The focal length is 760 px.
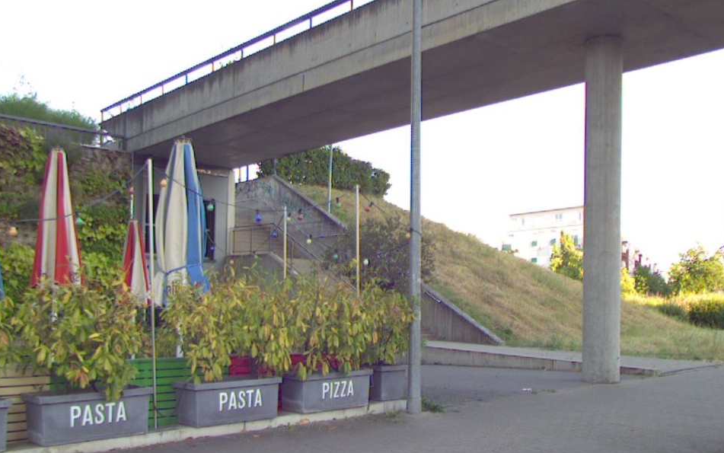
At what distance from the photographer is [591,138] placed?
12.8 meters

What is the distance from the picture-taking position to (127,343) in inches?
259

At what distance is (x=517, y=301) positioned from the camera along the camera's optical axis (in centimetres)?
2440

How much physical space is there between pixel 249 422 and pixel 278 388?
84cm

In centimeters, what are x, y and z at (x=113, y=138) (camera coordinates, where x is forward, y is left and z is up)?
(2282, 748, 251)

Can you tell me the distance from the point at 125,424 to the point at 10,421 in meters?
1.07

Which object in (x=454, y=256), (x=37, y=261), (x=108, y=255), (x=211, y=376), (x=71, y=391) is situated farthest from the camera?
(x=454, y=256)

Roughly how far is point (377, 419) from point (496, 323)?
44.0 ft

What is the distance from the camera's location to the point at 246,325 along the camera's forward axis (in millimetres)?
7554

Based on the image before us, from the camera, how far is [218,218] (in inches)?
939

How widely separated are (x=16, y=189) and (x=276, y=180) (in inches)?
396

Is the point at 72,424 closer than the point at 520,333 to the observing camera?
Yes

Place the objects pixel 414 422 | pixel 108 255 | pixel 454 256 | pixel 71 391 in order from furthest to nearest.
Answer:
pixel 454 256
pixel 108 255
pixel 414 422
pixel 71 391

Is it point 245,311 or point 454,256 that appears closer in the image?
point 245,311

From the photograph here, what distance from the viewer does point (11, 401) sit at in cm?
593

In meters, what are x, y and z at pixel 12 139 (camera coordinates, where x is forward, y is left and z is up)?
(19.20, 8.88, 2.11)

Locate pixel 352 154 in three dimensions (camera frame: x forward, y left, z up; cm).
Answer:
(3067, 38, 273)

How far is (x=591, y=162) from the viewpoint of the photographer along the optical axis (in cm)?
1279

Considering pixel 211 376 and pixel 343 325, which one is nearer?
pixel 211 376

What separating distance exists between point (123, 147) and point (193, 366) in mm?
16323

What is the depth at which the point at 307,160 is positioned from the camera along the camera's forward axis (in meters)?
29.1

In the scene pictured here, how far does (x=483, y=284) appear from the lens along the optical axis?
2519cm

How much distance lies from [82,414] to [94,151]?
1599 centimetres
